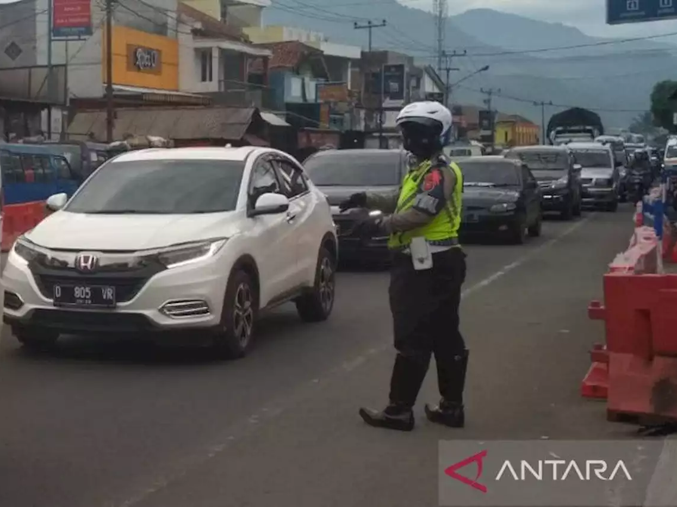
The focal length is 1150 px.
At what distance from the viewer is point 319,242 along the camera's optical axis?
1076 cm

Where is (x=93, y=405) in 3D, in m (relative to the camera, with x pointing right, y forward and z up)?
(-1.54, 7.21, -0.96)

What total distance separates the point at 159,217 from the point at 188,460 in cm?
332

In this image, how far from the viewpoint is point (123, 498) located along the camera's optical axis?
5307 mm

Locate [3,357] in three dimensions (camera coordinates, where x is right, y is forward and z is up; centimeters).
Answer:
(-259, 883, -80)

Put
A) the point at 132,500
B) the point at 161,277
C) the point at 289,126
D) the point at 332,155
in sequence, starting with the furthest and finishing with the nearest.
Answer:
the point at 289,126
the point at 332,155
the point at 161,277
the point at 132,500

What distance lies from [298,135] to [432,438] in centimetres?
4386

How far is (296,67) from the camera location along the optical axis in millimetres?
62724

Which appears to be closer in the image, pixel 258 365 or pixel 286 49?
pixel 258 365

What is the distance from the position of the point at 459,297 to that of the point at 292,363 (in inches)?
97.4

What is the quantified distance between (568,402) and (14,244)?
439 cm

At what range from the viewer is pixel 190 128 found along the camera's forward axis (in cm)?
3971

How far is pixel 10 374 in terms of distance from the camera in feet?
26.8

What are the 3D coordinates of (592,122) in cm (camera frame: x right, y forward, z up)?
(1261, 5721, 649)

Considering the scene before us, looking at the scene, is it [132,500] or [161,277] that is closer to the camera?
[132,500]

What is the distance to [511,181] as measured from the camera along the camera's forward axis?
2064 cm

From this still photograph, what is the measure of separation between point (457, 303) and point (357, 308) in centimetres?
532

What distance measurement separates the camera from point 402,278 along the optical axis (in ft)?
21.1

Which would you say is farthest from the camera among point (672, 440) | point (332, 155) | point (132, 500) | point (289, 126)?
point (289, 126)

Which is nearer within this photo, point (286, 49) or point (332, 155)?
point (332, 155)

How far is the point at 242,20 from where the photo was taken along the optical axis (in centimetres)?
7579

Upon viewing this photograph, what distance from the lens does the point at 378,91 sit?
72980mm

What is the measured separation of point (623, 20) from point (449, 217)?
47.7ft
